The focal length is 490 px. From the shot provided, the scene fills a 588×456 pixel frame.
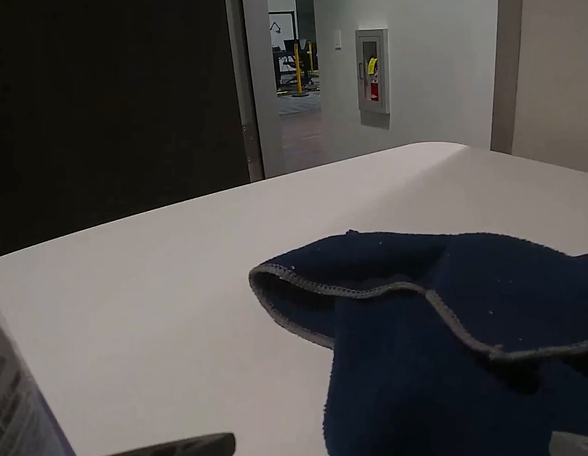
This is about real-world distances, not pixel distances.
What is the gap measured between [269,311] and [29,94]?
104.8cm

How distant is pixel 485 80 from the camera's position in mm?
2383

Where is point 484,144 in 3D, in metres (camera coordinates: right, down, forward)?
(0.986, -0.465, 2.483)

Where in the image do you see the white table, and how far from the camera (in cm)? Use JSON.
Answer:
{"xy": [140, 310], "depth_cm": 29.4}

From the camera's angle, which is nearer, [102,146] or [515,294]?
[515,294]

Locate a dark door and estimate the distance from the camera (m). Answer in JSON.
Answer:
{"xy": [31, 56], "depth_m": 1.069}

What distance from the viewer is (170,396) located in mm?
216

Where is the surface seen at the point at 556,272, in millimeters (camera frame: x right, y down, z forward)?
(108, 16, 185)

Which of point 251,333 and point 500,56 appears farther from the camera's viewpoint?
point 500,56

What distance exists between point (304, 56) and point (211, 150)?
3.08 metres

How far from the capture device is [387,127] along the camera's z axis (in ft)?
10.38

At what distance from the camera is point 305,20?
400.7cm

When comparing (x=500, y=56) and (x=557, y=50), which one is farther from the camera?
(x=500, y=56)

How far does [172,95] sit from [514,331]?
47.89 inches

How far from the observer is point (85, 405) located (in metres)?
0.22

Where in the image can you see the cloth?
(451, 433)

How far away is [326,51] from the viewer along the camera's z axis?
3.59m

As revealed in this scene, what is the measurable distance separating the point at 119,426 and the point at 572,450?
0.591 feet

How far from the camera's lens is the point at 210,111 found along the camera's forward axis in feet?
4.36

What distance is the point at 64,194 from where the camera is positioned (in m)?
1.18
